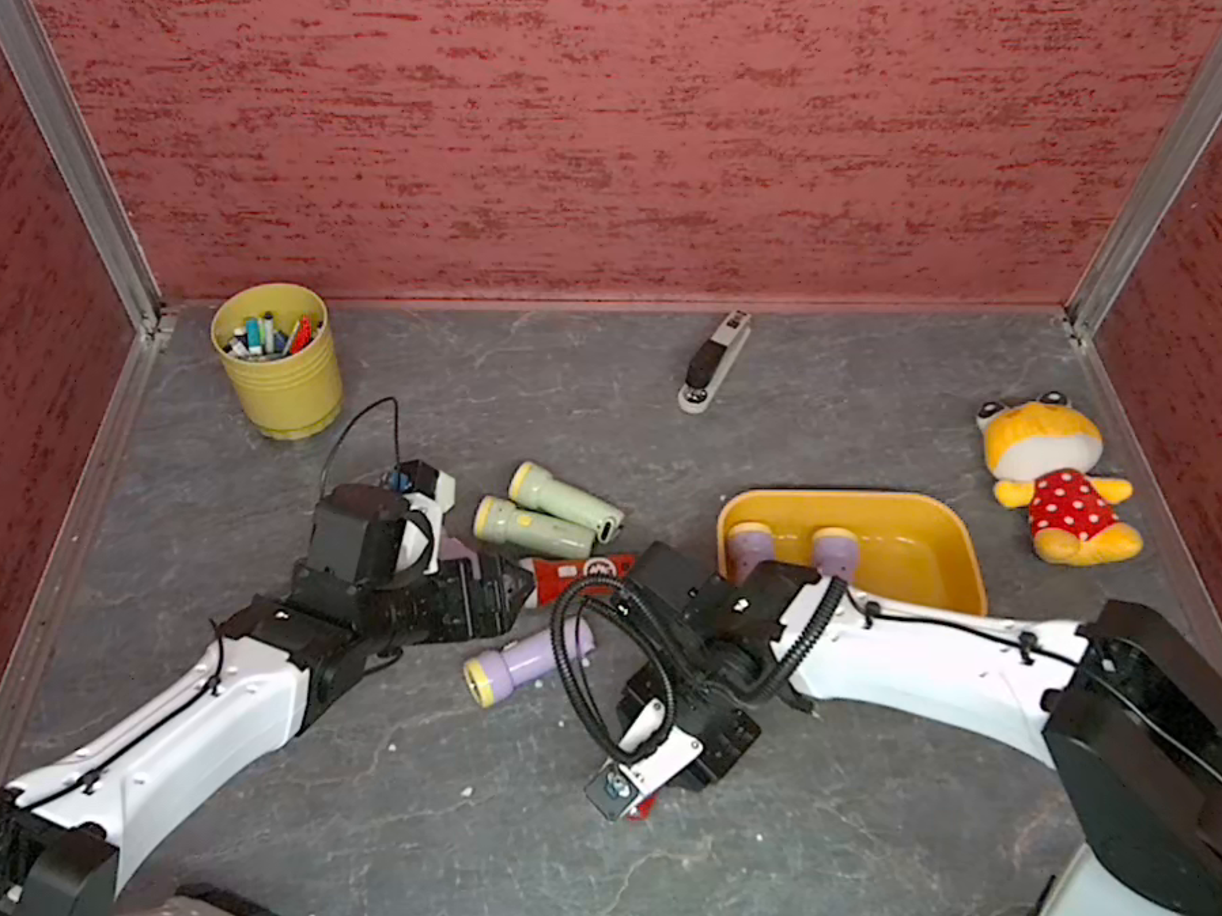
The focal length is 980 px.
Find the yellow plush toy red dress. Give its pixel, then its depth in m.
(1041, 450), 1.019 m
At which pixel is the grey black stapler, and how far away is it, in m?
(707, 370), 1.119 m
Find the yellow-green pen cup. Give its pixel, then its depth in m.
(273, 339), 1.064 m
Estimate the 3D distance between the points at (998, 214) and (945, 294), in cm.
13.6
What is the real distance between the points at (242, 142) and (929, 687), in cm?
89.0
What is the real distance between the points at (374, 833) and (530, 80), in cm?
73.0
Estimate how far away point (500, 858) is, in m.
0.830
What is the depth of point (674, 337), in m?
1.208
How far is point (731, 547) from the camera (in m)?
0.977
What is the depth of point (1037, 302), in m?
1.278
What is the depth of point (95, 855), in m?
0.429
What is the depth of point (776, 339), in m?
1.211
